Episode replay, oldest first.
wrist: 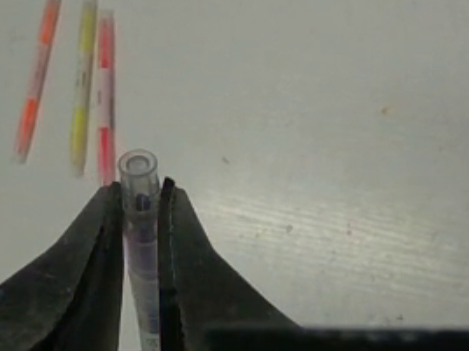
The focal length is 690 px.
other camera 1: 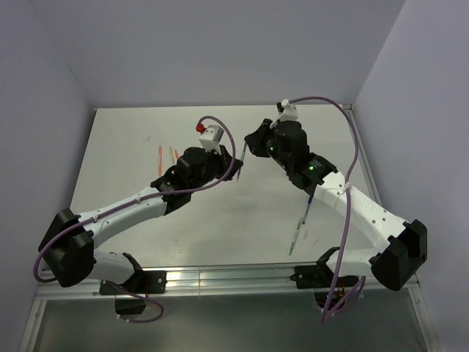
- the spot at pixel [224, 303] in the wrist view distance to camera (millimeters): 86
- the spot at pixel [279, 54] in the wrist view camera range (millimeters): 460
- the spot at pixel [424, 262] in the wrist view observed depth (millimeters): 393
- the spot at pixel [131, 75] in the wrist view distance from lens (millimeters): 511
